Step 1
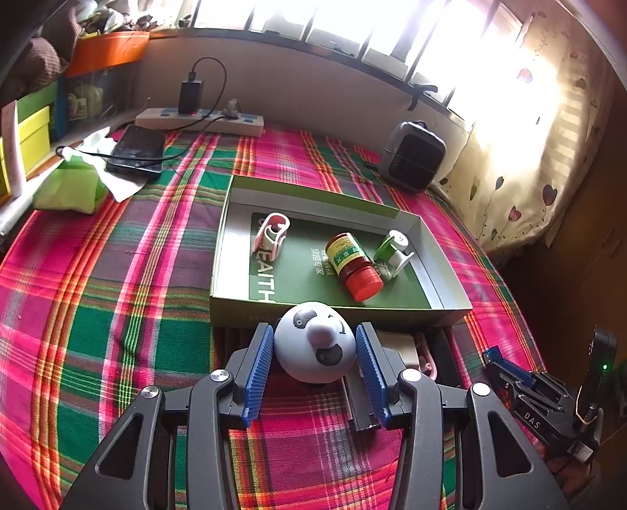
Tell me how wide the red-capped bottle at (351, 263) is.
30 millimetres.

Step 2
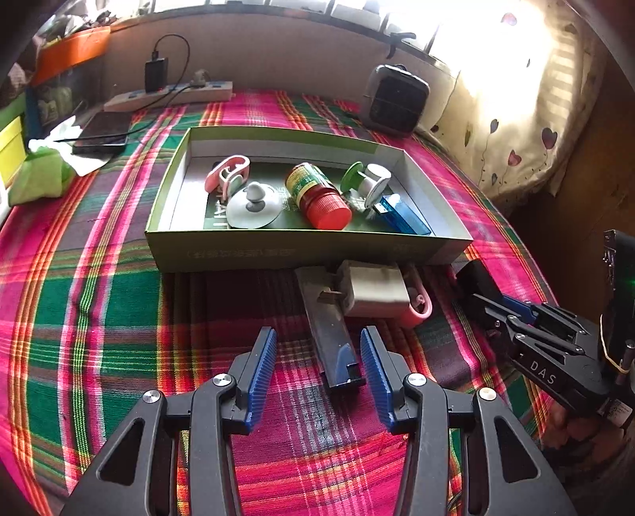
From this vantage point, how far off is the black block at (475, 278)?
177 millimetres.

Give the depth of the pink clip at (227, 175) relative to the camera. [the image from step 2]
179 millimetres.

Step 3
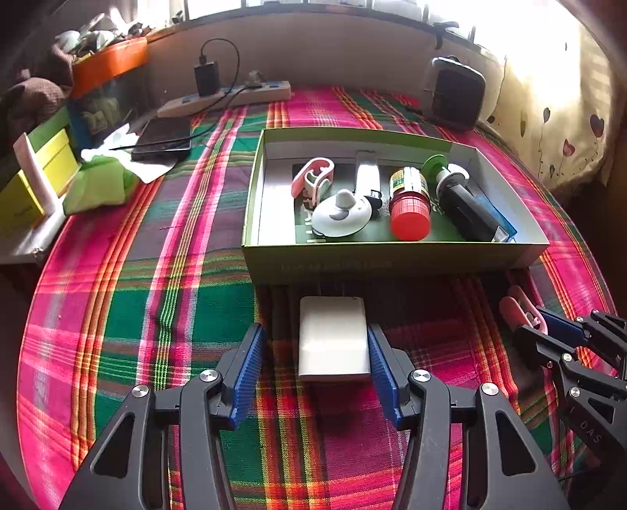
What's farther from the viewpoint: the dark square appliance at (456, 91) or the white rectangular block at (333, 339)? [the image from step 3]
The dark square appliance.

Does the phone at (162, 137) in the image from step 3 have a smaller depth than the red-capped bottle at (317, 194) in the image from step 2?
No.

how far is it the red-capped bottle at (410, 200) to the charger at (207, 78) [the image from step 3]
422 millimetres.

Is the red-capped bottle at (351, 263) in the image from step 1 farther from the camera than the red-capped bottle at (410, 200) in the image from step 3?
Yes.

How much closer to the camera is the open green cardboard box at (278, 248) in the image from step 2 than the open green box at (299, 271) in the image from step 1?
74 millimetres.

